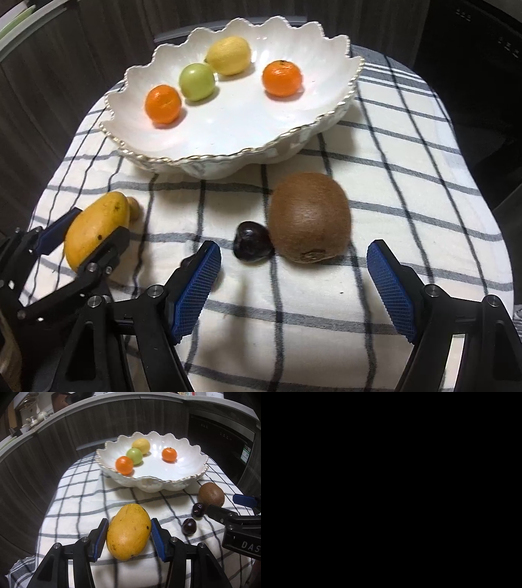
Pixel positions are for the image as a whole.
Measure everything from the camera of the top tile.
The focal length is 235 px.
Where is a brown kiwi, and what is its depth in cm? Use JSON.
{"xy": [310, 216], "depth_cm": 13.6}
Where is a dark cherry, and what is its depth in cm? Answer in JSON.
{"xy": [251, 242], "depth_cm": 15.2}
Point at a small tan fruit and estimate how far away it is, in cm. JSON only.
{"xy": [135, 208], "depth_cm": 17.8}
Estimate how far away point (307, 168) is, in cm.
21.3
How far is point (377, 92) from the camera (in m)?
0.284
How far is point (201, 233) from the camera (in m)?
0.176
